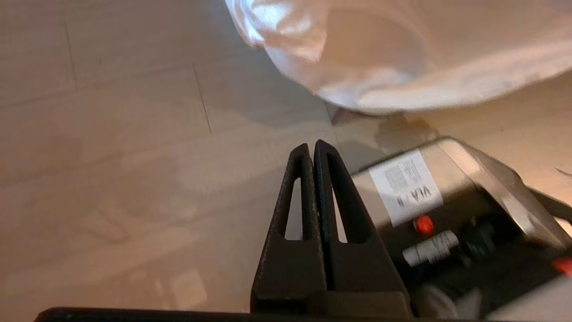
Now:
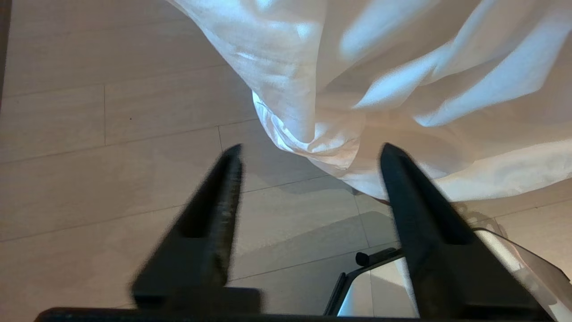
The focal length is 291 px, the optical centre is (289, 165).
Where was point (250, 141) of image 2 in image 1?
[229, 77]
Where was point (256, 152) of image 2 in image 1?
[235, 89]
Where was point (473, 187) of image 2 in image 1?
[440, 95]
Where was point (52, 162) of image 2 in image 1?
[23, 109]
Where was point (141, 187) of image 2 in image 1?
[121, 129]
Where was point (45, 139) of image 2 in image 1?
[11, 85]
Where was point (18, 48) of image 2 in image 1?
out of view
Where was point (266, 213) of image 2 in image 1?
[248, 147]
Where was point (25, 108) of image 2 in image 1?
out of view
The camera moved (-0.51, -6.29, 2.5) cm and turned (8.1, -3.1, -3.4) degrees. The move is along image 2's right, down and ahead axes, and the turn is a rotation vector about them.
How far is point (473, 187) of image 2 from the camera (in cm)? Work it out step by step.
Same point in image 1: (440, 95)
Lens distortion: small
Without the rotation = (440, 95) rotated by (-8.1, 3.1, 3.4) degrees = (460, 145)
Shift in y = 145 - 187 = -42 px
Pixels from centre = 145 - 165 = -20 px
Depth = (focal length * move down - pixels from centre * move ahead) / shift = (291 * (-6.29) - (-20) * 2.5) / (-42) = (-1830.39 - (-50)) / (-42) = -1780.39 / (-42) = 42.4 cm
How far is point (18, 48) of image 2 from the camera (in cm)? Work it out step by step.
Same point in image 1: out of view, so can't triangulate
Depth by eye ≈ 80.7 cm
